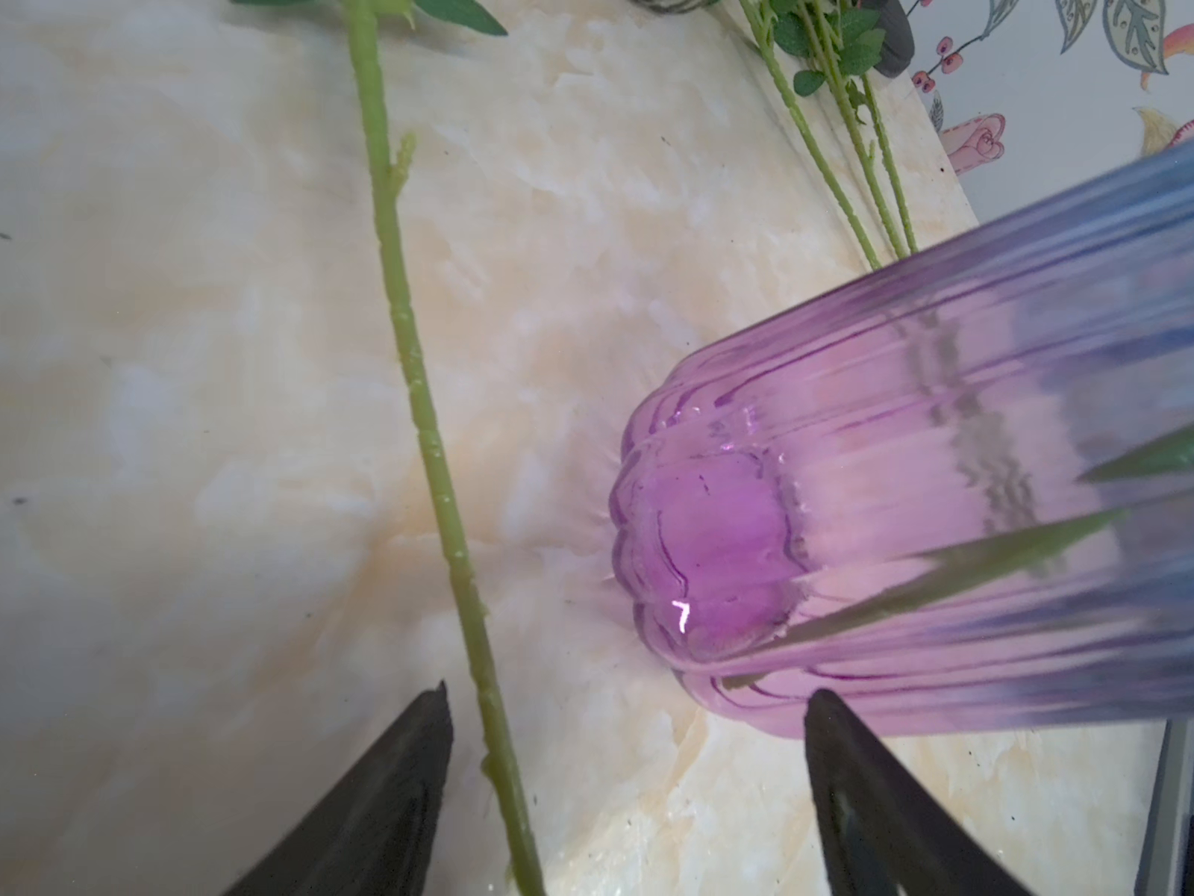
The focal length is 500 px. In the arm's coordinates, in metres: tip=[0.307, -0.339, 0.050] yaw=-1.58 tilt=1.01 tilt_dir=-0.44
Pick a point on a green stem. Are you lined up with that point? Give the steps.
Green stem: pixel (424, 434)
Going straight down, the gripper lands at: (546, 709)
Offset right in the image ≈ -0.039 m
Offset up in the image ≈ 0.060 m
Image right, in the arm's axes = (cos(yaw), sin(yaw)) = (cos(-1.58), sin(-1.58)) = (-0.009, -1.000)
Image up, in the arm's axes = (-sin(yaw), cos(yaw)) = (1.000, -0.009)
Move = offset right × image right + offset up × image up = -0.039 × (-0.009, -1.000) + 0.060 × (1.000, -0.009) = (0.060, 0.038) m
New position = tip + move = (0.307, -0.339) + (0.060, 0.038) = (0.367, -0.301) m
Length of the move = √(0.060² + 0.038²) = 0.071 m
Lined up (within 0.02 m)? 0.071 ≥ 0.02, so no
